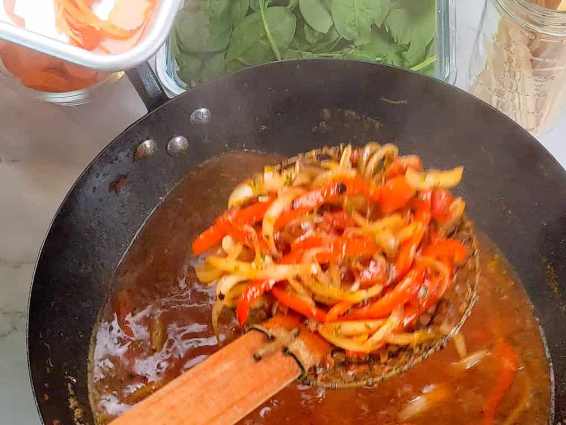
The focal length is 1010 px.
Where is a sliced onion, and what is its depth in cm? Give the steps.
Location: (259, 270)
Edges: (206, 261), (310, 273)
Size in the image = sqrt((310 - 206)^2 + (273 - 261)^2) = 105 px
True size: about 5.7 cm
Depth = focal length * true size / size in the image = 1010 * 5.7 / 105 = 54.8 cm
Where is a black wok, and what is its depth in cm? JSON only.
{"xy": [290, 129], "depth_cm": 69.3}
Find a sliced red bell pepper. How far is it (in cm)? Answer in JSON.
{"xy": [491, 402], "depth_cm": 65.6}
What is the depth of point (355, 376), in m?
0.569
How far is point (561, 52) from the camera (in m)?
0.633
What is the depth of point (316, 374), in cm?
56.8
